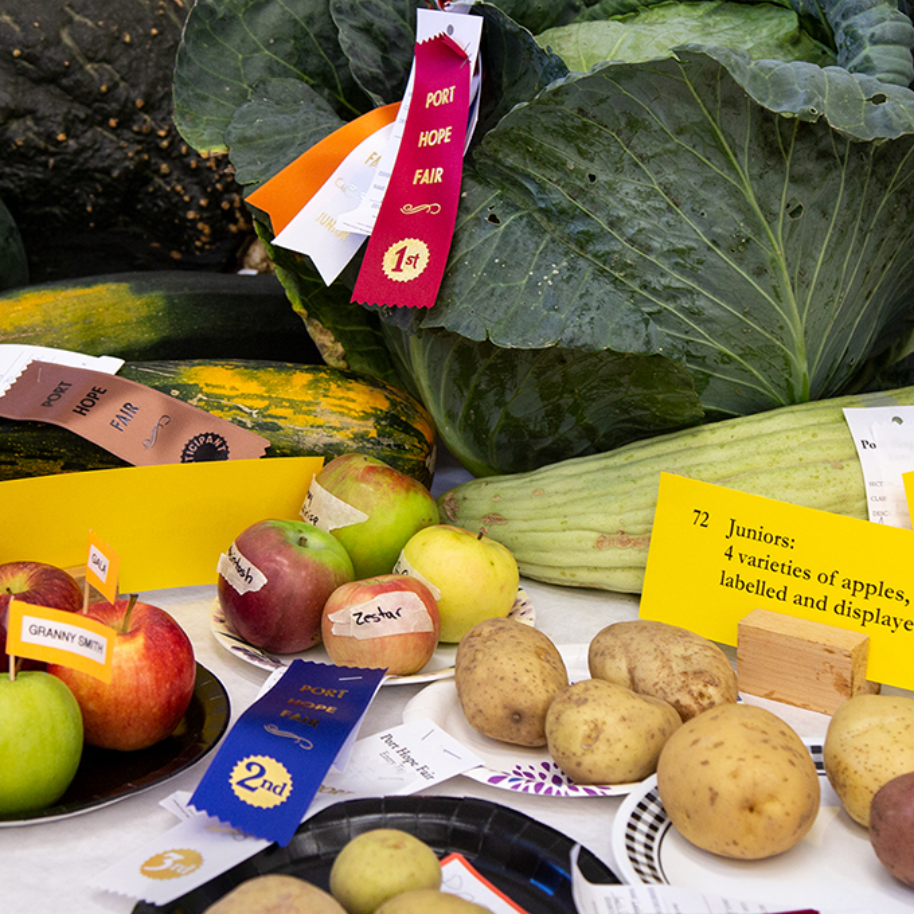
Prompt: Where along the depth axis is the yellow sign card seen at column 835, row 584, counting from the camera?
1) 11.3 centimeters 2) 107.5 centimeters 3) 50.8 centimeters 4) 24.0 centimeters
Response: 2)

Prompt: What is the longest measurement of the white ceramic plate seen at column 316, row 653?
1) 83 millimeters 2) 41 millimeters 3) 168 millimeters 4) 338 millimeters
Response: 3)

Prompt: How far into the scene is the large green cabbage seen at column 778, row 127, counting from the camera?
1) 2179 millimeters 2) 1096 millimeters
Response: 2)

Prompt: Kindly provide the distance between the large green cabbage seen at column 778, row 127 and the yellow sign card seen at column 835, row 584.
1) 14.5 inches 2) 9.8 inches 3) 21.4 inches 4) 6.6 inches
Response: 2)

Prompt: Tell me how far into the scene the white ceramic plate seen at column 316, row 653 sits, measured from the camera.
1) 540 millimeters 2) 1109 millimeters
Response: 2)

